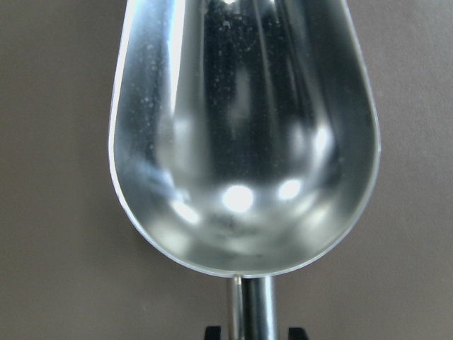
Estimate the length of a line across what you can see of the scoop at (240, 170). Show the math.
True span ≈ 11.8 cm
Edge pixels: (111, 170), (376, 170)
Span in the image = 376 − 111 = 265 px
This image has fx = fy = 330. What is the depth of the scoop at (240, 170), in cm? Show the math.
Distance from the camera = focal length × true span / span in the image = 330 × 11.8 / 265 = 14.7 cm
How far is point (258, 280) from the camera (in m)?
0.127
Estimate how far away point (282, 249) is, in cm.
13.6
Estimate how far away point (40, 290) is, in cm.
16.9
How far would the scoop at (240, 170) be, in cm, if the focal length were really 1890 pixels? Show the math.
Distance from the camera = focal length × true span / span in the image = 1890 × 11.8 / 265 = 84.2 cm
